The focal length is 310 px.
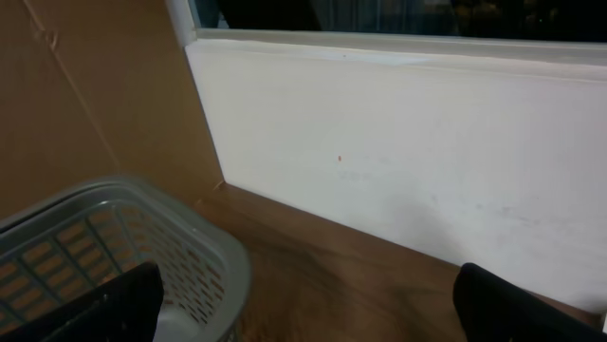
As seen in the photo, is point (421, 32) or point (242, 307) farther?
point (421, 32)

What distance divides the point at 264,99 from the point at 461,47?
0.35m

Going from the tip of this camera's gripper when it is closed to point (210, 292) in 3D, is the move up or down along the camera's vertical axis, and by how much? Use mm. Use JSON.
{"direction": "down", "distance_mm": 104}

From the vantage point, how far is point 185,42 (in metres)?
0.62

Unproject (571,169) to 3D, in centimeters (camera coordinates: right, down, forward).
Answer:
(33.6, -0.3, 38.5)

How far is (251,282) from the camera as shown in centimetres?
25.3

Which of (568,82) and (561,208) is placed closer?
(568,82)

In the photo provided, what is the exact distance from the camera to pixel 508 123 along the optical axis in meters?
0.39

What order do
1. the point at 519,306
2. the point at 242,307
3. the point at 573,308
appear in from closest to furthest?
1. the point at 519,306
2. the point at 242,307
3. the point at 573,308

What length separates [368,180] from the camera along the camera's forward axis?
56.8 cm

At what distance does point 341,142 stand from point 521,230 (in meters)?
0.31

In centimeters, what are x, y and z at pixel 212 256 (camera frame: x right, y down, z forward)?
(-8.7, 8.0, 29.0)

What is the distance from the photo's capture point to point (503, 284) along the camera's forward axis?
7.6cm

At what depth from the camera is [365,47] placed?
0.45 m

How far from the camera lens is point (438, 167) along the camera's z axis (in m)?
0.48

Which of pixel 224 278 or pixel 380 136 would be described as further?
pixel 380 136

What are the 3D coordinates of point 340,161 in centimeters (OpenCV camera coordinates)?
(6.6, -2.0, 57.8)

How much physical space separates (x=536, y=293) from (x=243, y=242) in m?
0.54

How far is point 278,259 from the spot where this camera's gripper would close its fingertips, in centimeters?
53.6

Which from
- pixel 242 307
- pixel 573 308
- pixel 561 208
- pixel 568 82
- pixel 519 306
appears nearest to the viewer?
pixel 519 306

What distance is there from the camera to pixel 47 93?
0.46m

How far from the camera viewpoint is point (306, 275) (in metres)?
0.57

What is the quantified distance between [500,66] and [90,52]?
0.60 m

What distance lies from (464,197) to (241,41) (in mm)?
471

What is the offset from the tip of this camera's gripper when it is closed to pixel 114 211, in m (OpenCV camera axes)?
(-0.246, 0.017, 0.298)

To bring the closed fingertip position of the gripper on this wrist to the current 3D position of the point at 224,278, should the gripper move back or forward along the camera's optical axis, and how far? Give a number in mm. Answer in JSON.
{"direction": "forward", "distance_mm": 169}

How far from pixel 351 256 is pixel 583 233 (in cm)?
35.5
